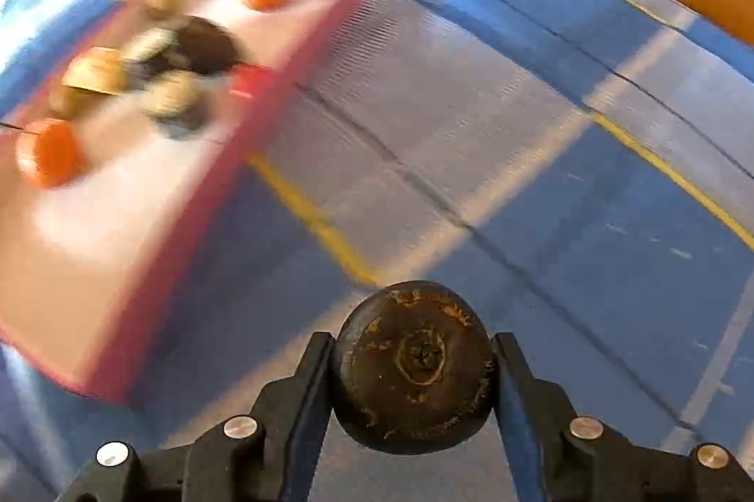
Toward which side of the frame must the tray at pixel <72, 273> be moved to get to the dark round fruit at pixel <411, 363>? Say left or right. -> right
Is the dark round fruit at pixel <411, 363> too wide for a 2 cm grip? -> Yes.
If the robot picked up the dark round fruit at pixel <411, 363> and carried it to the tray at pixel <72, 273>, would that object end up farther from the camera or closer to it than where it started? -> farther
